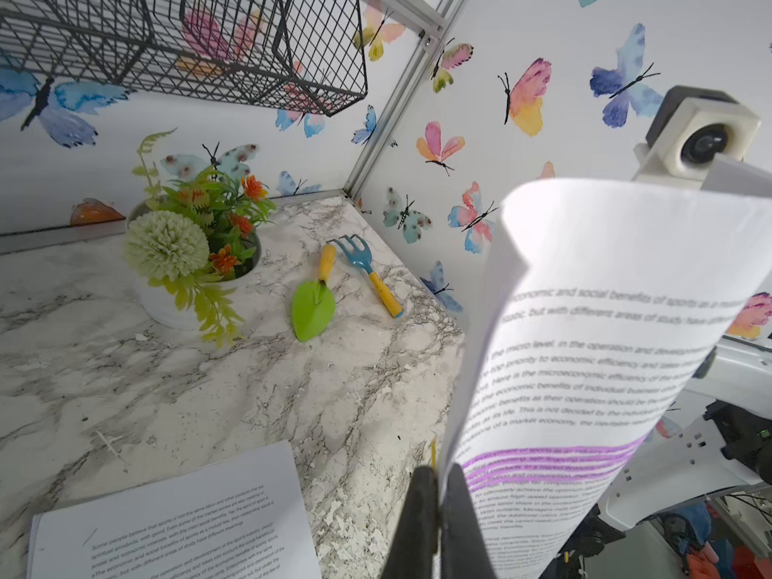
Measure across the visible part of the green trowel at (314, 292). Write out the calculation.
Actual size: about 6.1 cm
Edge pixels: (295, 292), (332, 293)
Size in the image = sqrt((332 - 295)^2 + (293 - 292)^2) = 37 px
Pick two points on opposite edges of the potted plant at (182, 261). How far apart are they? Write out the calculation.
Actual size: about 19.0 cm
Edge pixels: (164, 324), (210, 164)
Size in the image = sqrt((210 - 164)^2 + (324 - 164)^2) = 166 px
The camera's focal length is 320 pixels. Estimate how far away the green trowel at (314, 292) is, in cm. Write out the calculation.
Distance = focal length * actual size / size in the image = 320 * 6.1 / 37 = 52.8 cm
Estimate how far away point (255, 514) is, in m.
0.356
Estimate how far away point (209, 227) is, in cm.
35.0
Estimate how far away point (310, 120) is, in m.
0.619
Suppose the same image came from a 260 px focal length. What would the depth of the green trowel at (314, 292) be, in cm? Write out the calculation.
Distance = focal length * actual size / size in the image = 260 * 6.1 / 37 = 42.9 cm
